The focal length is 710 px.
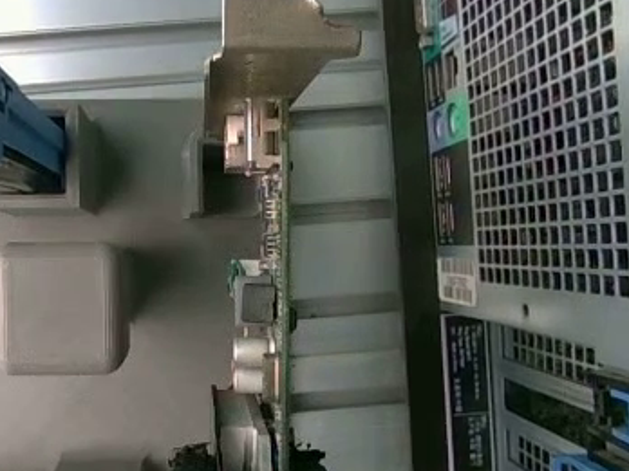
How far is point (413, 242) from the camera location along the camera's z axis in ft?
0.962

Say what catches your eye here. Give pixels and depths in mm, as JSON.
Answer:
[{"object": "gpu", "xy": [270, 300], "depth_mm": 158}]

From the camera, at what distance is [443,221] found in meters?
0.285

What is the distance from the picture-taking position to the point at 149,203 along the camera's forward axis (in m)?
0.288

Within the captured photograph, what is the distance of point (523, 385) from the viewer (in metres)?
0.273

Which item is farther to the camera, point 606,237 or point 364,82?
point 364,82

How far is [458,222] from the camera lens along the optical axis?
0.272 metres

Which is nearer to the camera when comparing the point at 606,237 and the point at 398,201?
the point at 606,237

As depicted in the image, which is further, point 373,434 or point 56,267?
point 373,434

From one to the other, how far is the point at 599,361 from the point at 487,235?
0.071 meters

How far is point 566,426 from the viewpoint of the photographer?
0.245 m

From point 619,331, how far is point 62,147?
0.181 meters

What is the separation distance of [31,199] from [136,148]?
0.056 meters

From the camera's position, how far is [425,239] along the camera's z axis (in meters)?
0.293

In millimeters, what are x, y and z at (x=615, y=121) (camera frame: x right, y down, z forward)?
(67, -26, 174)

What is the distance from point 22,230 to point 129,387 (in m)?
0.078

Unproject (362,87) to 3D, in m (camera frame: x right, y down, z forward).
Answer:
(0.019, -0.062, 0.308)

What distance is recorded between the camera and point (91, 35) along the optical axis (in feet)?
0.955
